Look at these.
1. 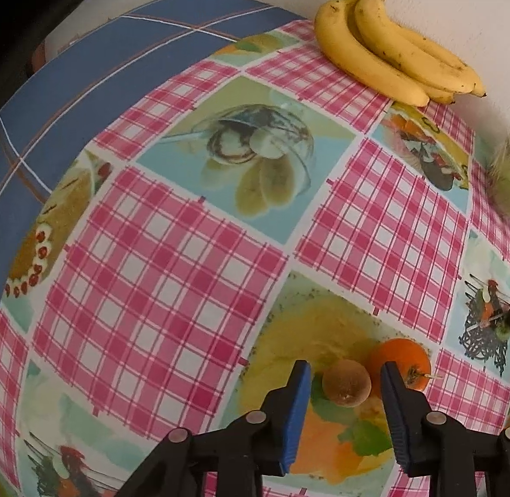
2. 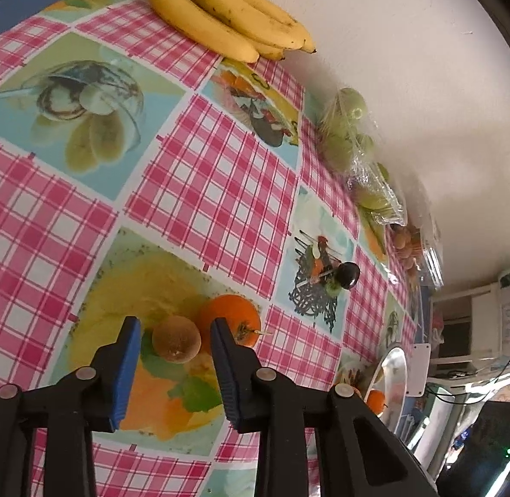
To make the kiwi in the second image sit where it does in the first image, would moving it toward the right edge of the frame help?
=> yes
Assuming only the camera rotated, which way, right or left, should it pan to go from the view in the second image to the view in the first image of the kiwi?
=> left
